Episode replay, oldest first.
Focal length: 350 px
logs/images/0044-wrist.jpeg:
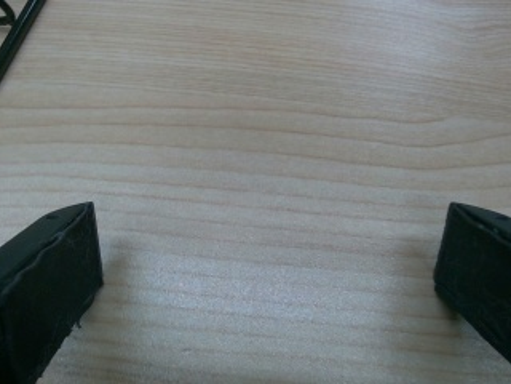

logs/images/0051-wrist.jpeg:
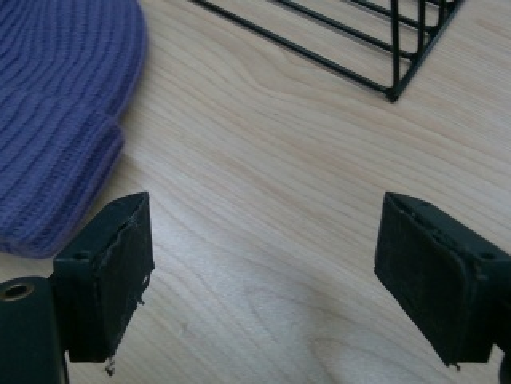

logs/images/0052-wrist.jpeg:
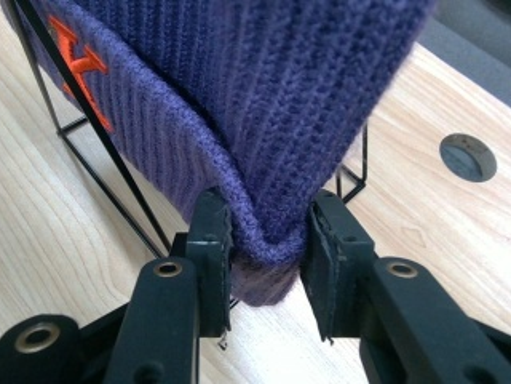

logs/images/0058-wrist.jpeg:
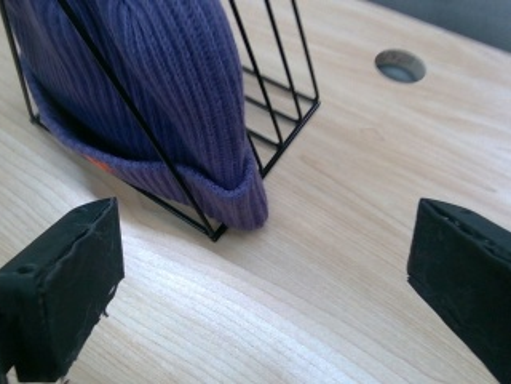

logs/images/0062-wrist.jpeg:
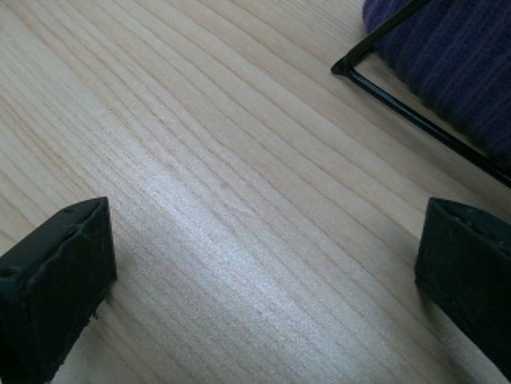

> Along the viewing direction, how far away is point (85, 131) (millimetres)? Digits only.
120
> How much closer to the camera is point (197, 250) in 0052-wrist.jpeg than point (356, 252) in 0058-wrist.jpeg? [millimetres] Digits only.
172
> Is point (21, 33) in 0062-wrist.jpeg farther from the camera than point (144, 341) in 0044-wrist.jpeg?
yep
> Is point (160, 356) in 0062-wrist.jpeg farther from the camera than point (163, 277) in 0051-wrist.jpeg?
nope
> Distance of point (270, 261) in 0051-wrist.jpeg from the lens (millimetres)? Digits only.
138
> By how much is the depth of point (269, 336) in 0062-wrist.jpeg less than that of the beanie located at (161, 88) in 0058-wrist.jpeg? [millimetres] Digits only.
64
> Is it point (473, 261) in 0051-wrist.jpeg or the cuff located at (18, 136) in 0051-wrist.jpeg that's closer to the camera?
point (473, 261) in 0051-wrist.jpeg
